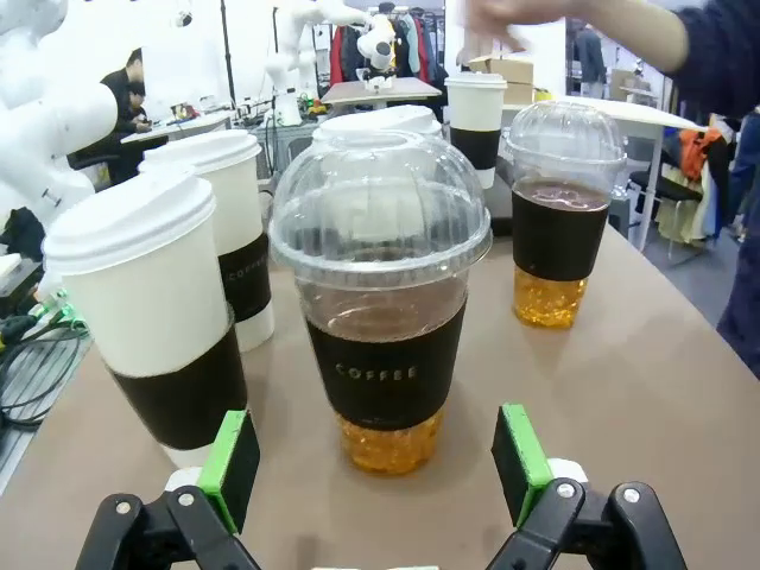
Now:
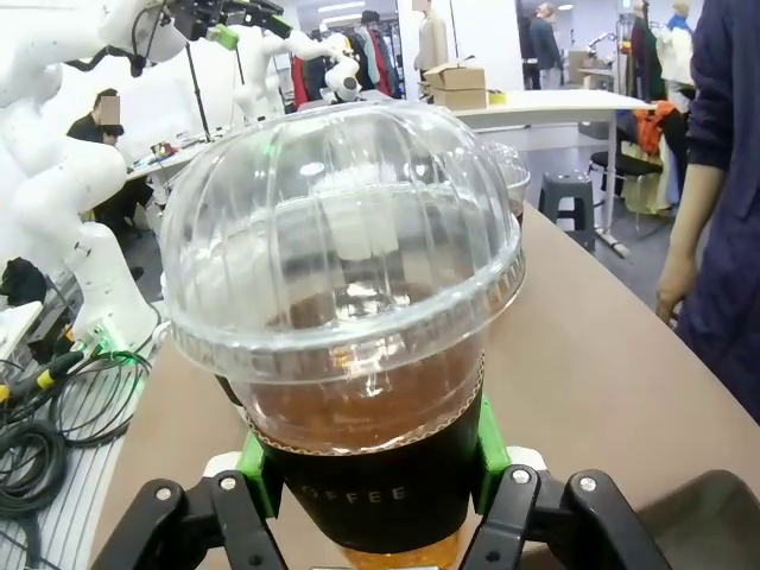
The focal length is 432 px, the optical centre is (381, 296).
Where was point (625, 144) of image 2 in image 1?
[666, 166]
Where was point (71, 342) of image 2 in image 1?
[34, 303]
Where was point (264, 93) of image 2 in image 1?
[296, 64]
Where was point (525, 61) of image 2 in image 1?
[569, 73]
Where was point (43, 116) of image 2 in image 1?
[39, 49]
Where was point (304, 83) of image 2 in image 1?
[341, 64]
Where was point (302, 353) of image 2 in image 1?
moved
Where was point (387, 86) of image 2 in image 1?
[427, 75]
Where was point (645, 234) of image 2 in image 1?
[676, 263]
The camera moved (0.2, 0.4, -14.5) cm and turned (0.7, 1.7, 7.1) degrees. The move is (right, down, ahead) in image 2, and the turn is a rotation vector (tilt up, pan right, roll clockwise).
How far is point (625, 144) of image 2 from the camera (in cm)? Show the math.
In image 1: (666, 166)
Lens distortion: too large to triangulate
Depth by eye ≈ 257.1 cm
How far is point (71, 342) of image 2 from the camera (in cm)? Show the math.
In image 1: (34, 303)
Lens distortion: too large to triangulate
Depth by eye ≈ 78.2 cm
